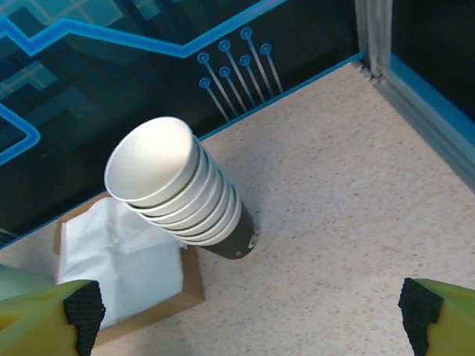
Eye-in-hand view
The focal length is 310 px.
Prompt: If the gripper must move toward the paper cup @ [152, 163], should it shift right or left in the camera image?
Response: left

Prompt: To measure how far the paper cup is from the gripper, holding the tape's zero end at the gripper, which way would the tape run as seen from the camera, left or right?
Response: left

